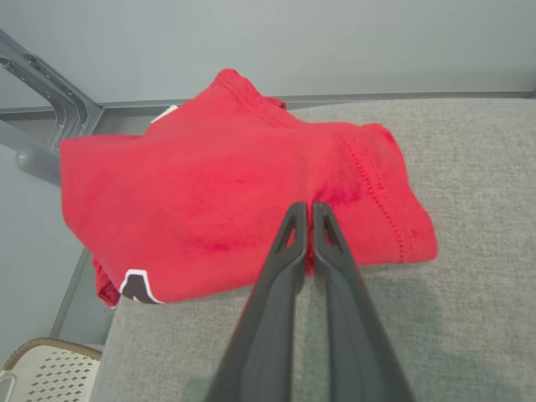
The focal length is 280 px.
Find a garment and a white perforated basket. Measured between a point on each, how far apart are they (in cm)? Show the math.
Garment: pixel (193, 188), depth ≈ 15.5 cm
White perforated basket: pixel (33, 370), depth ≈ 42.0 cm
Offset across the image ≈ 46.3 cm
Depth offset = 42.0 − 15.5 = 26.5 cm
Total distance = √(offset across the image² + depth offset²) = √(46.3² + 26.5²) = 53.3 cm
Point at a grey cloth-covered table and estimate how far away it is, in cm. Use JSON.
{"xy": [506, 228], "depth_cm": 13.0}
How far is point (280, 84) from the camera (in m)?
0.525
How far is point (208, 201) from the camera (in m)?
0.153
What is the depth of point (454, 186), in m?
0.146
